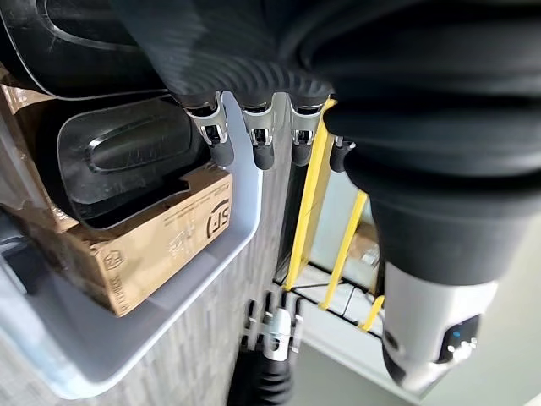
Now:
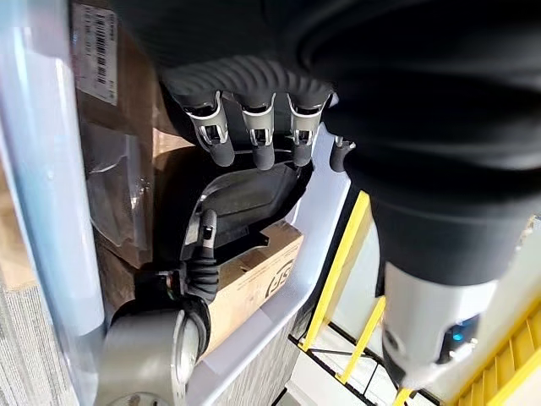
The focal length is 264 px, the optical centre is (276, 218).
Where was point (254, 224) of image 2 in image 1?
[169, 172]
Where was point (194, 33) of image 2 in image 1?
on the gripper
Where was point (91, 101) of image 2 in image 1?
out of view
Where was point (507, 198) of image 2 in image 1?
on the gripper
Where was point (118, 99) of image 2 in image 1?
out of view
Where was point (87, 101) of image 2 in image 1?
out of view
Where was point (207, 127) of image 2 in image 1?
on the gripper
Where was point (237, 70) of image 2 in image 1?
on the gripper
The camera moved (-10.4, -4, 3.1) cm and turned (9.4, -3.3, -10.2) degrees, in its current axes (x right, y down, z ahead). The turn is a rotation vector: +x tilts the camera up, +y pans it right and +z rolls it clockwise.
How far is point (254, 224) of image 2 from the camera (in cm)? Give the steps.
Match in image 1: (169, 172)
Lens distortion: small
Corrected for the turn = (169, 172) rotated by (-9.4, 3.3, 10.2) degrees = (194, 200)
Parallax in x = 194 - 254 = -60 px
Pixels from centre = 194 - 276 = -82 px
Depth = (focal length * move right - pixels from centre * move ahead) / parallax = (264 * (-10.4) - (-82) * 3.1) / (-60) = (-2745.6 - (-254.2)) / (-60) = -2491.4 / (-60) = 41.5 cm
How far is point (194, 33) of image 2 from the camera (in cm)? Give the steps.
Match in image 1: it moves with the camera, so can't triangulate
Depth ~ 6.7 cm
